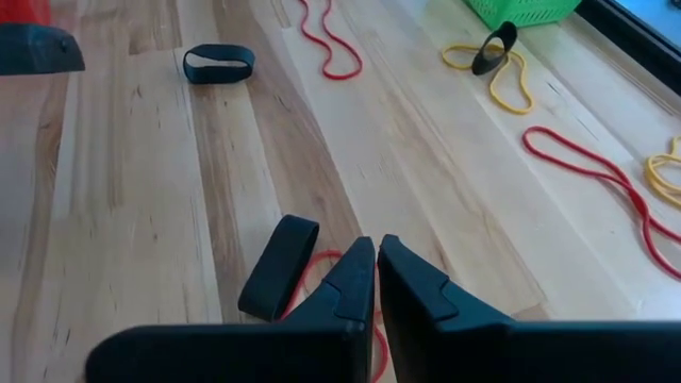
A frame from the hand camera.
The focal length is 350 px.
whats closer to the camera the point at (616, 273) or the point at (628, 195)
point at (616, 273)
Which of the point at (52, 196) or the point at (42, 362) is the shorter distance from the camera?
point at (42, 362)
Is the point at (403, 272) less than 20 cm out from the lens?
yep
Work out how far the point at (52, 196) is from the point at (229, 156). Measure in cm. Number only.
10.9
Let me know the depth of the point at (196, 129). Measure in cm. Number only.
25.0
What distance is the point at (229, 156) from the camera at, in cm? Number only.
23.8
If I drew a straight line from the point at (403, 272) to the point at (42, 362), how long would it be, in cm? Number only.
19.2
